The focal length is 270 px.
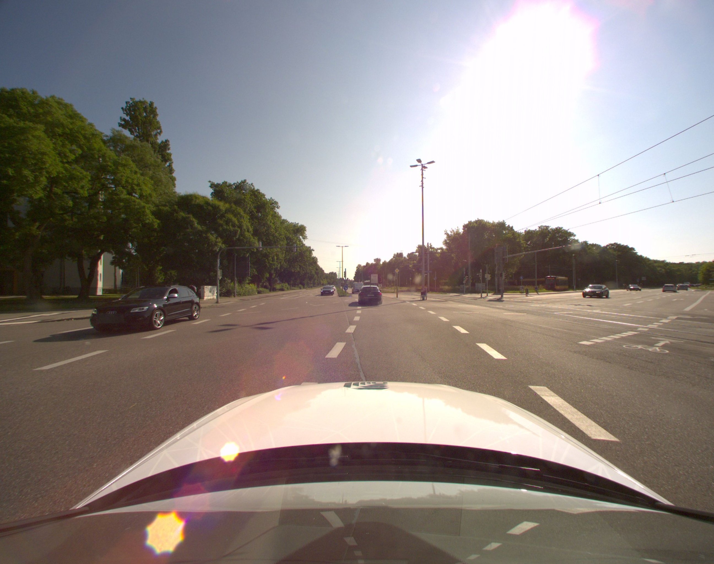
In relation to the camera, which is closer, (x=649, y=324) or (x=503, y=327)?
(x=503, y=327)

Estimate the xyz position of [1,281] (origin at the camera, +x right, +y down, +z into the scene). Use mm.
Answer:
(-51449, 89, 38114)

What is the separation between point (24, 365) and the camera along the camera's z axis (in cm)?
555

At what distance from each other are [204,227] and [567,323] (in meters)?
30.7

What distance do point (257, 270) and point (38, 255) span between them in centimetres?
2740

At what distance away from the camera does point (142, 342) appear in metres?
7.64

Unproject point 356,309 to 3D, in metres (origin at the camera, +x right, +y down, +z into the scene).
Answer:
(-0.37, 1.84, 17.16)

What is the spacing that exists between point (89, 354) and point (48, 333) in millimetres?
6022

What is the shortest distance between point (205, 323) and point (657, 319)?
70.1 ft

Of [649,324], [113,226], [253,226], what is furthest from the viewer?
[253,226]

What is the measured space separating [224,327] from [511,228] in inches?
3197

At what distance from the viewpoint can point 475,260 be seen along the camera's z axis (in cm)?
6968

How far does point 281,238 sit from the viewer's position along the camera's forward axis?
37651 mm

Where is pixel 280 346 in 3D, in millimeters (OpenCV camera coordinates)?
(-2090, 1668, 6832)

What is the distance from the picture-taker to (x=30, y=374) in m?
4.94

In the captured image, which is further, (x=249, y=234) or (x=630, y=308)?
(x=249, y=234)

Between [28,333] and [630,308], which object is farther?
[630,308]

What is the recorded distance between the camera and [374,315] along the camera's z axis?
541 inches

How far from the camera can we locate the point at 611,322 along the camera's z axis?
1211cm

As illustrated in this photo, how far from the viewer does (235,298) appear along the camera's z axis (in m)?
33.9

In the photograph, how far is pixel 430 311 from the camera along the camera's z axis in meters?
16.2

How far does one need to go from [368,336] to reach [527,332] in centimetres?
543

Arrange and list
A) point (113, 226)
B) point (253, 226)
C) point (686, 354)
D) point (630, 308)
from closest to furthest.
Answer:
point (686, 354) < point (630, 308) < point (113, 226) < point (253, 226)
